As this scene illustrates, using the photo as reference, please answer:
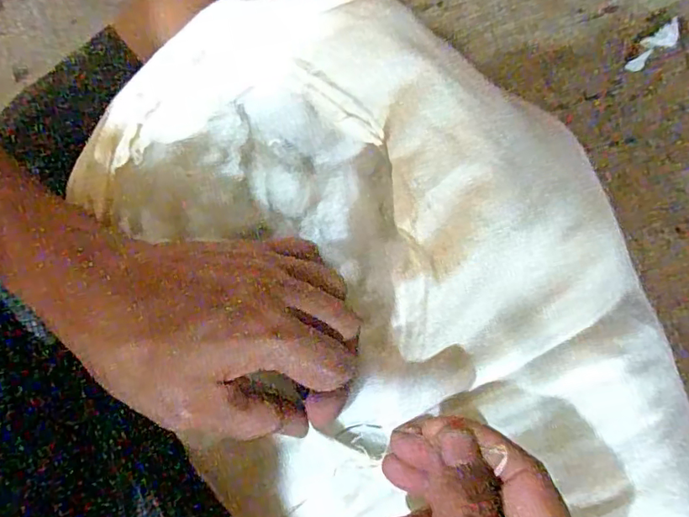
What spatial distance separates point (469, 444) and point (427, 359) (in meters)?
0.041

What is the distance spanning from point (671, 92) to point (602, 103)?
0.113m

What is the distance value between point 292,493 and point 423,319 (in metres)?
0.113

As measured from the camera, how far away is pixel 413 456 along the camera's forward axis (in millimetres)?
241

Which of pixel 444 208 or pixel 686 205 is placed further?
pixel 686 205

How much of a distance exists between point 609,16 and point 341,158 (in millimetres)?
781

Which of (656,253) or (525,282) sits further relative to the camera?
(656,253)

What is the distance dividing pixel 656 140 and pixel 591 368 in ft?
2.236

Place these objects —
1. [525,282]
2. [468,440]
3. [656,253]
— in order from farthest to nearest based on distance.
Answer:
[656,253] → [525,282] → [468,440]

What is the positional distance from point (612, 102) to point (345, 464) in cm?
76.8

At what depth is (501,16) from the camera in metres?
0.820

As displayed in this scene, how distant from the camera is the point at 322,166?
10.44 inches

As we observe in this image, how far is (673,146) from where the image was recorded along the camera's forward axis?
80.8 cm

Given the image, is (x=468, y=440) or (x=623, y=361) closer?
(x=468, y=440)

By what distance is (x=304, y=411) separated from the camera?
25.3 centimetres

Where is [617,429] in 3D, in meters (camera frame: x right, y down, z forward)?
(0.132, 0.083, 0.260)

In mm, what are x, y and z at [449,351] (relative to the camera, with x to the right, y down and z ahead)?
(50, 44, 253)

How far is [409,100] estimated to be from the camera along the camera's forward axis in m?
0.237

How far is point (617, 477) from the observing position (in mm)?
251

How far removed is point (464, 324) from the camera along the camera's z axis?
24.6cm

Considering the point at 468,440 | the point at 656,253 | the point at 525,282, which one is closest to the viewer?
the point at 468,440

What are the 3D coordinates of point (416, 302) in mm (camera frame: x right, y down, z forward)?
(32, 19, 238)

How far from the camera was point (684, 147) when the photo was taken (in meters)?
0.809
